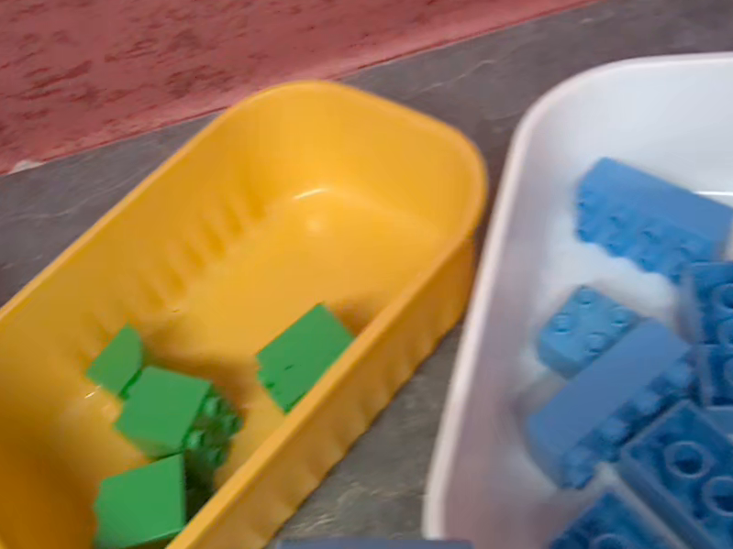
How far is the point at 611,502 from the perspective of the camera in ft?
0.68

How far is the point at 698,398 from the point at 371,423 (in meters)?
0.13

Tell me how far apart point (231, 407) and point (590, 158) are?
20.1cm

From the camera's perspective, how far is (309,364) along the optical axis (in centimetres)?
26.5

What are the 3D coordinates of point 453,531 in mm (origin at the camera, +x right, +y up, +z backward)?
(27, -75, -183)

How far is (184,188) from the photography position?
333mm

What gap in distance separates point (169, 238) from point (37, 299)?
7.2cm

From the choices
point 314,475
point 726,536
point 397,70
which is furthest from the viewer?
point 397,70

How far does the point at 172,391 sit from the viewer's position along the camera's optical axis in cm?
27.3

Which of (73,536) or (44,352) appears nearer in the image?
(73,536)

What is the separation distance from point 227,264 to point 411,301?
0.523 feet

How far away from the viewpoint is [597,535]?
7.98 inches

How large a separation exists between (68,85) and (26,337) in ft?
0.83

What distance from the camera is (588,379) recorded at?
228 mm

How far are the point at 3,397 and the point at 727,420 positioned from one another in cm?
31.0

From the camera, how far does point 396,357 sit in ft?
0.84

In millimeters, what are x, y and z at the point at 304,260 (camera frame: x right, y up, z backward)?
(-35, 5, -348)

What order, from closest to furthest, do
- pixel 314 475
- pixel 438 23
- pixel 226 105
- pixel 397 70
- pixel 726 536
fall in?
pixel 726 536 < pixel 314 475 < pixel 397 70 < pixel 438 23 < pixel 226 105

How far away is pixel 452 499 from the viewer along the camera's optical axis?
0.19 meters

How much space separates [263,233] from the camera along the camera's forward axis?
0.37 m

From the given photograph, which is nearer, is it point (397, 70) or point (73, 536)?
point (73, 536)

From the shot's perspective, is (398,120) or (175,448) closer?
(175,448)

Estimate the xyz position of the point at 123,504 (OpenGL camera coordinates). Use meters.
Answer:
(-0.100, -0.089, -0.244)
